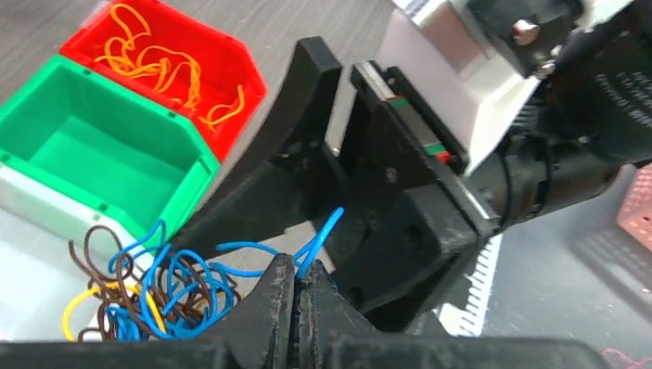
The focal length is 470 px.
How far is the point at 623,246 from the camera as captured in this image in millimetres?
652

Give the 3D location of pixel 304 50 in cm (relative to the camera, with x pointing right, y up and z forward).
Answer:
(-0.8, 4.9, 17.4)

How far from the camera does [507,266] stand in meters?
0.57

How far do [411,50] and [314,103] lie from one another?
1.61 inches

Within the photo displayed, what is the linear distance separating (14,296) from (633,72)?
456 millimetres

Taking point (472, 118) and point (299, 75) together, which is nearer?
point (472, 118)

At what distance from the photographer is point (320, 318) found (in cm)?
8.9

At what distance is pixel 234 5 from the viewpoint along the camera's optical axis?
2.110 feet

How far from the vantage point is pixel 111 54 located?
19.41 inches

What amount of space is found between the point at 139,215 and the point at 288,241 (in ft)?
0.53

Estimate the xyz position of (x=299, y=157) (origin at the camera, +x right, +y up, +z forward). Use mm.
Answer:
(-11, 11, 195)

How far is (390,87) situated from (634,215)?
24.49 inches

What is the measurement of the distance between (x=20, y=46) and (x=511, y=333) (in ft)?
2.09

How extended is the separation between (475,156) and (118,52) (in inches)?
18.38

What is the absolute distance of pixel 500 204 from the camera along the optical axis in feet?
0.62

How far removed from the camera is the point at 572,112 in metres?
0.18

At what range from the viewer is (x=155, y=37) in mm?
527

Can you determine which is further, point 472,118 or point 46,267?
point 46,267

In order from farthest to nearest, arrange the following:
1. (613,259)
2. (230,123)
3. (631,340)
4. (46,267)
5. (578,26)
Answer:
1. (613,259)
2. (631,340)
3. (230,123)
4. (46,267)
5. (578,26)

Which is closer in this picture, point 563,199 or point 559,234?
point 563,199

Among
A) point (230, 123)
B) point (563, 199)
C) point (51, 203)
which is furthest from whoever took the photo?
point (230, 123)

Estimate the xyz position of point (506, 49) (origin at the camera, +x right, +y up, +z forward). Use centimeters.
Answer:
(4.3, 3.2, 11.6)

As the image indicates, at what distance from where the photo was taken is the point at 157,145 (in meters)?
0.48
